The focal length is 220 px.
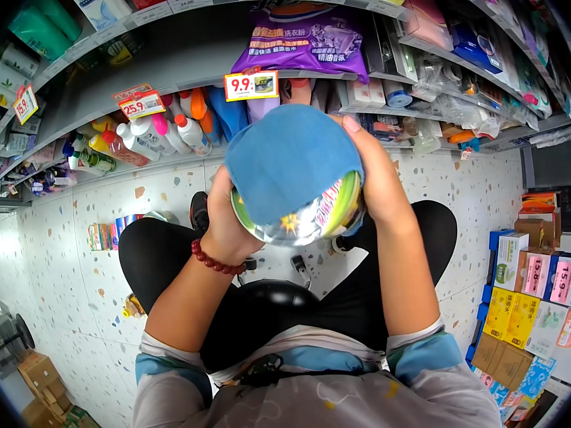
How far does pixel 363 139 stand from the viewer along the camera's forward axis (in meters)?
0.177

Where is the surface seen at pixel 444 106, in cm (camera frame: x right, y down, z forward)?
(44.6, -30.0, 44.0)

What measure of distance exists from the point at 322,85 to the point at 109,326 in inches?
54.36

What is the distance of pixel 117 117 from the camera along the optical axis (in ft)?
1.630

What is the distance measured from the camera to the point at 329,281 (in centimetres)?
83.8

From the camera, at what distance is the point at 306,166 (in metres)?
0.190

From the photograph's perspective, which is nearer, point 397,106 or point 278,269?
point 397,106

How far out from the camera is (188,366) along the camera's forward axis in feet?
0.804

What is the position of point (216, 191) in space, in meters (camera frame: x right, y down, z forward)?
(-0.072, -0.023, 0.219)

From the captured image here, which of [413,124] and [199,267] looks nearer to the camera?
[199,267]

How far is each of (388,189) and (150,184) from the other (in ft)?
2.790

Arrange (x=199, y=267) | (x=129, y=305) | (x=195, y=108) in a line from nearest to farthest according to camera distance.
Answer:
(x=199, y=267) < (x=195, y=108) < (x=129, y=305)

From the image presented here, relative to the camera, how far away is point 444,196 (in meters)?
0.899

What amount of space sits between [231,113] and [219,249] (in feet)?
1.355

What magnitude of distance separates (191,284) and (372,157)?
250mm

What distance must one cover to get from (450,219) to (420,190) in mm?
630

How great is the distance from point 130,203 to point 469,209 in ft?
5.534

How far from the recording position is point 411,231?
0.221 meters

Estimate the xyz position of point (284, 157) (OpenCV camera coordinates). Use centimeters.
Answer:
(-0.1, -5.3, 20.0)

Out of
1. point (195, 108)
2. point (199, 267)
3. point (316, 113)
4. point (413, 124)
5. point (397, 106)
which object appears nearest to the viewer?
point (316, 113)

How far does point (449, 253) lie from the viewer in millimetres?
339

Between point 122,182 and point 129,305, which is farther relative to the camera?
point 122,182

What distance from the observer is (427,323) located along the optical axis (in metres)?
0.248
